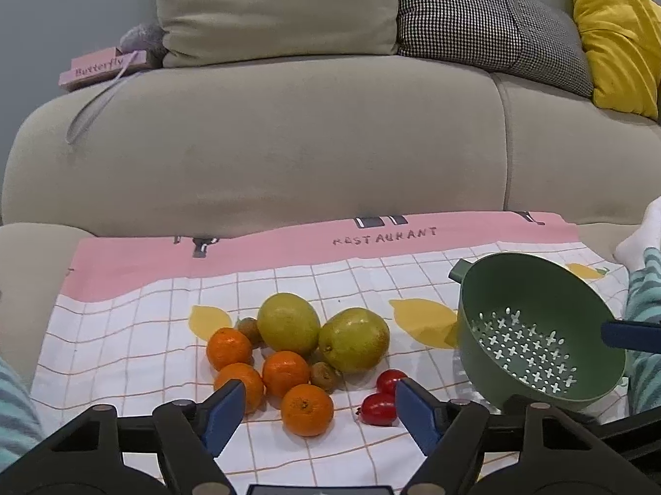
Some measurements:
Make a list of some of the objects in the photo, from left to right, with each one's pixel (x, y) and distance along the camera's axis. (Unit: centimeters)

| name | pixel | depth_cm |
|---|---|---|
| pink box | [73, 79] | 47.3 |
| pink box | [104, 55] | 48.5 |
| small brown nut | [248, 326] | 37.3 |
| yellow-green round fruit | [286, 321] | 34.0 |
| small brown nut | [323, 375] | 32.9 |
| yellow-green round fruit | [355, 339] | 32.2 |
| red tomato | [378, 408] | 30.1 |
| red tomato | [386, 382] | 32.2 |
| green colander | [529, 327] | 39.4 |

